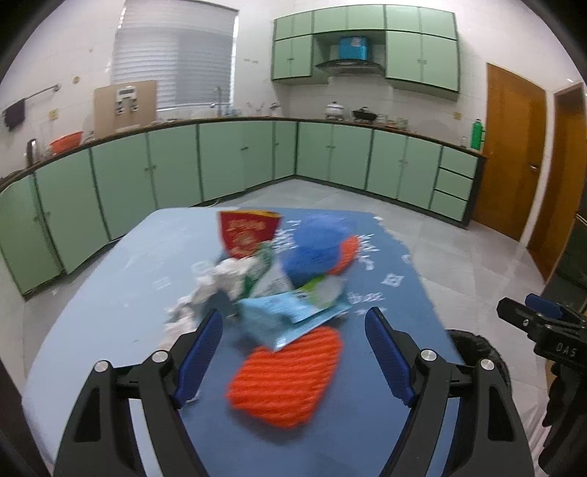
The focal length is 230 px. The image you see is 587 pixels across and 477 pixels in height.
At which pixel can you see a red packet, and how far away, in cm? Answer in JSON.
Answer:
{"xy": [249, 235], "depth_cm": 31.4}

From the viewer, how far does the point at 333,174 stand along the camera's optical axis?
2.440 metres

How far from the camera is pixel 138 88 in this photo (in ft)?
3.458

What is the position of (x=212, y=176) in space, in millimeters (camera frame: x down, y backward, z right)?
(-634, -1776, -706)

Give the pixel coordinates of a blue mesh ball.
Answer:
[316,249]

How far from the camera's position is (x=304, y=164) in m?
2.605

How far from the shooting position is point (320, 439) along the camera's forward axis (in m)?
0.135

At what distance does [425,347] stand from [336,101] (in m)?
3.071

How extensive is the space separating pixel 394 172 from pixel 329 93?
1.481 meters

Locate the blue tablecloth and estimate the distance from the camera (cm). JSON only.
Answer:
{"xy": [396, 293], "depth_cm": 29.0}

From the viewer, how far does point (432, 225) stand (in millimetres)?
1788

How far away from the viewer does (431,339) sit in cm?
22.0

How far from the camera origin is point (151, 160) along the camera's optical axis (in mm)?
1273

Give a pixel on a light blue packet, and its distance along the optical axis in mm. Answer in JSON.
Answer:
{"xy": [290, 315], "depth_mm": 195}

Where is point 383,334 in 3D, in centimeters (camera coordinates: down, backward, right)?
(3.7, -8.8, 3.9)

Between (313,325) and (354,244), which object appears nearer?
(313,325)

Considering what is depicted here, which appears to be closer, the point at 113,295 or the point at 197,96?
the point at 113,295

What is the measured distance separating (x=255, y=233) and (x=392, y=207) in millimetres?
2090

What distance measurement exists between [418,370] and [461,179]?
228.5 centimetres

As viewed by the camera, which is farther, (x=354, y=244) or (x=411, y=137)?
(x=411, y=137)

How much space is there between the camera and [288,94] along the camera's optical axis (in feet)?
8.946

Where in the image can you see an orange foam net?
[286, 381]
